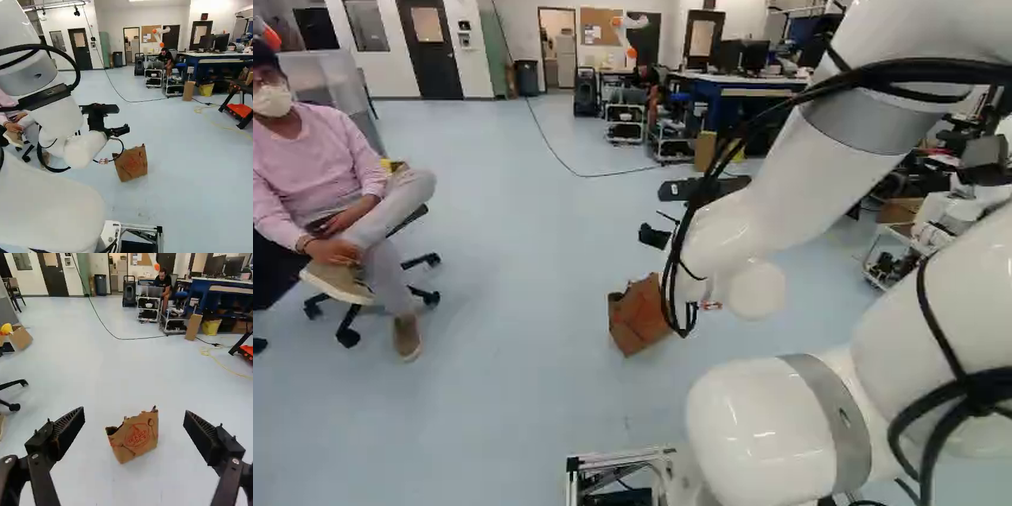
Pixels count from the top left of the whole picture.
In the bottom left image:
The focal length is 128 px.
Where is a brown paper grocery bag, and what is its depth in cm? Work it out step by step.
Position in the image: (136, 437)
Edges: (111, 446), (158, 425)
Size in the image = sqrt((158 - 111)**2 + (446 - 425)**2) = 51 px
Actual size ~ 33.6 cm
Distance = focal length * actual size / size in the image = 128 * 33.6 / 51 = 84.3 cm
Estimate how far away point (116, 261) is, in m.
5.921
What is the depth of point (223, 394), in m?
1.409
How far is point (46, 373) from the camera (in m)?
1.617
